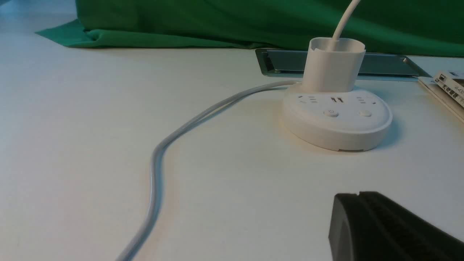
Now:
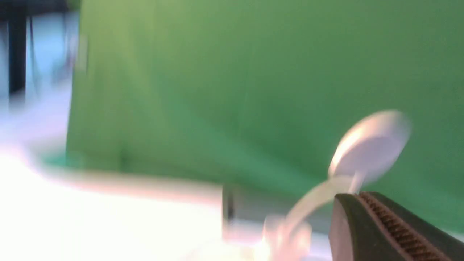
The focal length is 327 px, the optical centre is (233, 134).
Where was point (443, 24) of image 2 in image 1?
out of view
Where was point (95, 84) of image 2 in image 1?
out of view
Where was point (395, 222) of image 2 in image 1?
on the gripper
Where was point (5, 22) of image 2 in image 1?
out of view
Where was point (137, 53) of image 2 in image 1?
out of view
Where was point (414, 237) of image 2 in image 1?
on the gripper
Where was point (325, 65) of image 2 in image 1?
out of view
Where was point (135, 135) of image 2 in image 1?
out of view
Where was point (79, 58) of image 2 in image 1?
out of view
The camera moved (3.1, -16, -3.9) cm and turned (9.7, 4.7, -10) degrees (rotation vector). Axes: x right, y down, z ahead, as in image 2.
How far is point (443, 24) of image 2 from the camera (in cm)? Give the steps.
Match in image 1: out of view, so can't triangulate
Depth by eye ~ 46.8 cm
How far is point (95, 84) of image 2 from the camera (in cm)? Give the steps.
Match in image 1: out of view, so can't triangulate
Depth by eye ~ 54.4 cm
